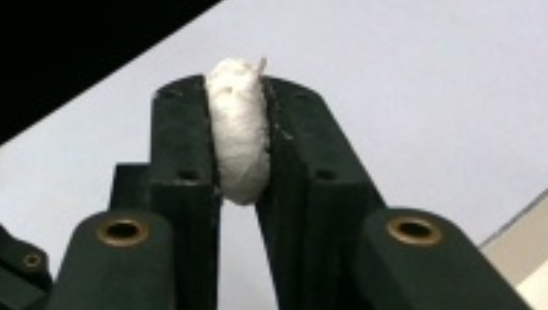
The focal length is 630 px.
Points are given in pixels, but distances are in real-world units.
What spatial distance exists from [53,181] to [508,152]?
0.900 ft

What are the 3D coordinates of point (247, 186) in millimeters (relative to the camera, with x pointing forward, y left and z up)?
(96, 4, -5)

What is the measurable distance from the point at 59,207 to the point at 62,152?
0.064m

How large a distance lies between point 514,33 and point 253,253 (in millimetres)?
173

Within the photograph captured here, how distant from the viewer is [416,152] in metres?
0.299

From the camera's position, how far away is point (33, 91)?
40.80 inches

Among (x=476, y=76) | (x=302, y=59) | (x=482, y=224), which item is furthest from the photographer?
(x=302, y=59)

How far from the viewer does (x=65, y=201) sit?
383mm

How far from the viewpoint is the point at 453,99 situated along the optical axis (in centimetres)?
31.5

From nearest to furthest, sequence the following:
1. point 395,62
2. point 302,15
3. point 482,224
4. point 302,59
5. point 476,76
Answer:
point 482,224, point 476,76, point 395,62, point 302,59, point 302,15

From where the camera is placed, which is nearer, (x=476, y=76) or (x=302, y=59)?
(x=476, y=76)

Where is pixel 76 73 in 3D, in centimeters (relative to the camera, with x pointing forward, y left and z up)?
(105.8, 34.4, 14.1)

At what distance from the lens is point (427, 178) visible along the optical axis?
0.284 meters

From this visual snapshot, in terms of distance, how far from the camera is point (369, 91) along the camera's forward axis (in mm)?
346

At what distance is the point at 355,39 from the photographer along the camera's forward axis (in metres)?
0.388

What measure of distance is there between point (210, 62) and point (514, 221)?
0.263 metres

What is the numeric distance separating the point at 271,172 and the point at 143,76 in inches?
15.28

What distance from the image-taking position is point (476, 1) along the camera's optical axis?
1.209 ft

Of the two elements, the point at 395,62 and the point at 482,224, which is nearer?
the point at 482,224

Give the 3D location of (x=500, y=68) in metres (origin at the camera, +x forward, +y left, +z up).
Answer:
(0.318, -0.106, 0.043)

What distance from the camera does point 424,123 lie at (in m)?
0.310

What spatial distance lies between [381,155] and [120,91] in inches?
9.26
